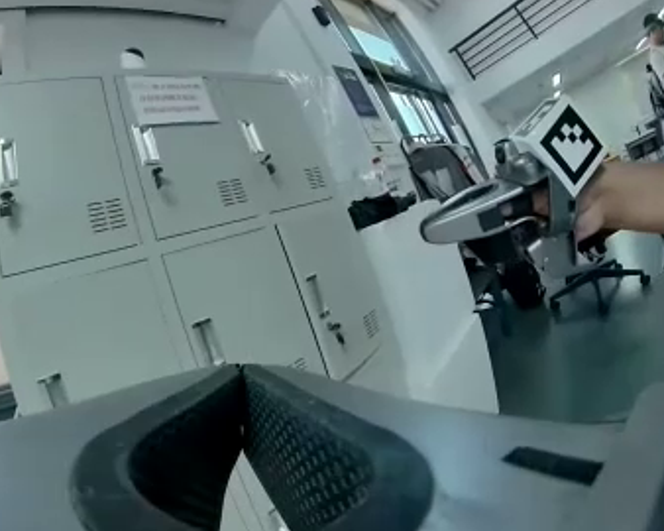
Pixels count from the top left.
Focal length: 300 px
Query: I'd like to know the distance between the surface at (240, 176) and the surface at (258, 235). Give it in metres. Round it.
Result: 0.16 m
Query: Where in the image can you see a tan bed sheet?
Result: This photo doesn't show any tan bed sheet.
Query: Any lockers in view?
Result: yes
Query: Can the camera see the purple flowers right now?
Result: no
Query: How far is the surface at (236, 319) from where the picture was taken, in metres? Round it.
Result: 0.61 m
